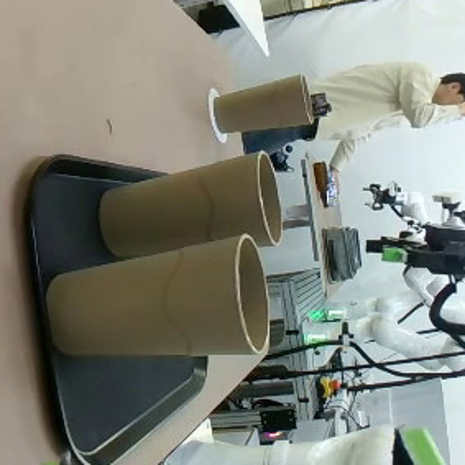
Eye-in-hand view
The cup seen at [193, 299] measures 7 centimetres across.
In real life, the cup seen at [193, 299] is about 17 centimetres long.
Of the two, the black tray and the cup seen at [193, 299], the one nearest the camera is the cup.
